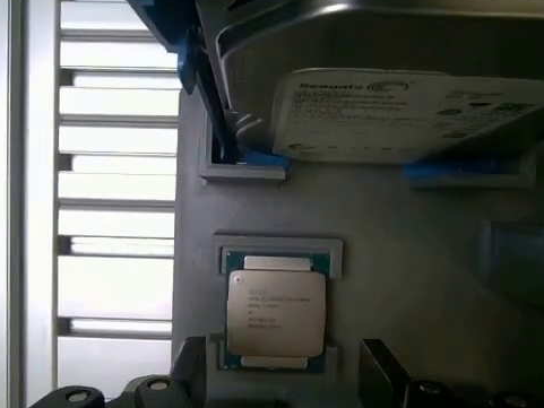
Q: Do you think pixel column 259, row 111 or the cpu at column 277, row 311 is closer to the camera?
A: pixel column 259, row 111
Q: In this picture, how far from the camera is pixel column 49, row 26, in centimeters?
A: 20.9 centimeters
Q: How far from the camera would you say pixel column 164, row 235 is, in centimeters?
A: 21.1 centimeters
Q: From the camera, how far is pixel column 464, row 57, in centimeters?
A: 7.7 centimeters
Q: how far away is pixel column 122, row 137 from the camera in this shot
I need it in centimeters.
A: 21.1 centimeters
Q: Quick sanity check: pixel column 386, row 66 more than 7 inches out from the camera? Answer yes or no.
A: no
